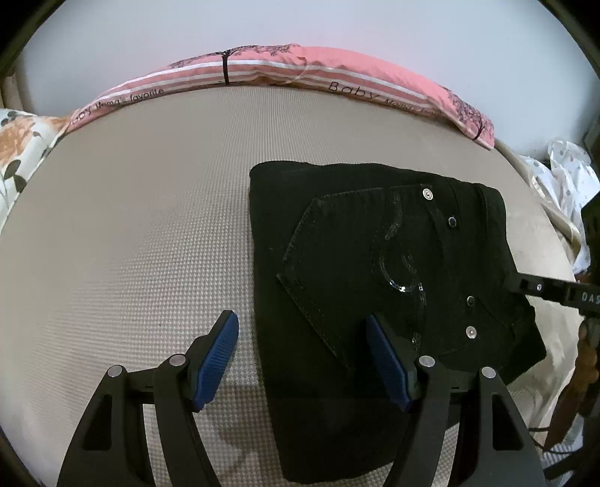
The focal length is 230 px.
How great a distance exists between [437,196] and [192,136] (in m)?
0.281

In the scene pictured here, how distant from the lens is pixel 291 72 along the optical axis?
312 mm

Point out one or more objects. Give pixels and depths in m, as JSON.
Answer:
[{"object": "beige mattress", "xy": [131, 225], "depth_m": 0.173}, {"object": "pink striped pillow", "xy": [300, 71], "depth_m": 0.310}]

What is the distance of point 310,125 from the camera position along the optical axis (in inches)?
11.22

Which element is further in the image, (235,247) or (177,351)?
(235,247)

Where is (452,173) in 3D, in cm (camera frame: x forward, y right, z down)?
(29.9, 23.9, -12.6)

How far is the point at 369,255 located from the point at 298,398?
99 millimetres

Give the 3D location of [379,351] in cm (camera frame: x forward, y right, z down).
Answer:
(10.0, 3.7, 4.7)

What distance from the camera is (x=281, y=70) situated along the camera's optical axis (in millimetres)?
306

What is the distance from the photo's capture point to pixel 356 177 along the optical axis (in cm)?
17.3

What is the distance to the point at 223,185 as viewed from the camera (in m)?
0.208

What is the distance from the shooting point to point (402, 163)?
27.7 centimetres

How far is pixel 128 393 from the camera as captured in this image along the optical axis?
56 millimetres

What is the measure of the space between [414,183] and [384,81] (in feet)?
0.993

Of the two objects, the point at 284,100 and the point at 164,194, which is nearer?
the point at 164,194

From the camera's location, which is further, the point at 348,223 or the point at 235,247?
the point at 235,247

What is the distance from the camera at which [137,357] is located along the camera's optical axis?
4.87 inches

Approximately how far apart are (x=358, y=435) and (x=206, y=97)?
1.494 feet
